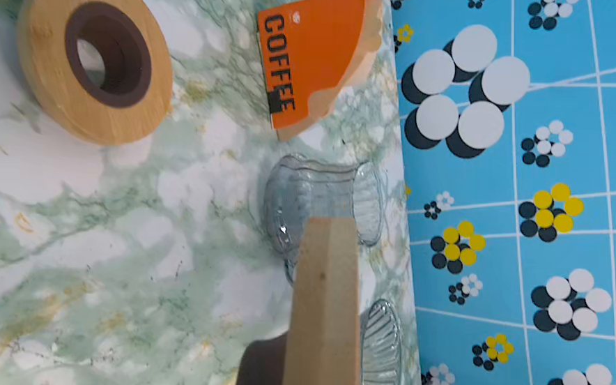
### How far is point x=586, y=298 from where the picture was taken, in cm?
75 cm.

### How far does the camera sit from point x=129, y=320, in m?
0.32 m.

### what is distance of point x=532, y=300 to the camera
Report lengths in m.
0.79 m.

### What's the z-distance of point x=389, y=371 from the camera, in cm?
51 cm.

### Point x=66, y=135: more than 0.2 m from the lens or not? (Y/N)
Y.

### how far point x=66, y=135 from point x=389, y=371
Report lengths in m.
0.39 m.

